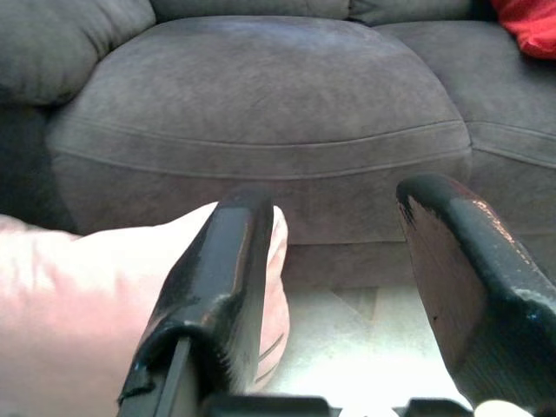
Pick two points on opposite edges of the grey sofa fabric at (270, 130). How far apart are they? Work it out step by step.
True span ~ 48.8 cm
Edge pixels: (50, 127), (467, 133)
Apparent span = sqrt((467 - 50)**2 + (133 - 127)**2) = 417 px
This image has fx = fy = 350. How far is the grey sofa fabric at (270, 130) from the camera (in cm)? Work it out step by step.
Depth = focal length * true span / apparent span = 350 * 48.8 / 417 = 41.0 cm
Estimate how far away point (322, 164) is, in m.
0.423
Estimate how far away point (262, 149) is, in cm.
40.8
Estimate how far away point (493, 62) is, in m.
0.523
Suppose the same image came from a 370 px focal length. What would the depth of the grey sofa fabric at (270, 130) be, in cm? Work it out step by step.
Depth = focal length * true span / apparent span = 370 * 48.8 / 417 = 43.3 cm
